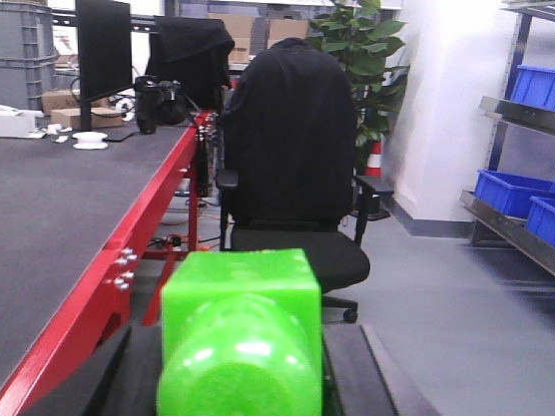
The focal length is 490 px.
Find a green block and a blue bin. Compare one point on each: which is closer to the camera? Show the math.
Green block: pixel (241, 388), depth ≈ 8.1 cm
Blue bin: pixel (544, 228), depth ≈ 304.4 cm
Compare the depths: 8.1 < 304.4
Answer: green block
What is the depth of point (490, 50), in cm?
376.6
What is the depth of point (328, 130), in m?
2.37
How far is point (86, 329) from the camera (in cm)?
72.0
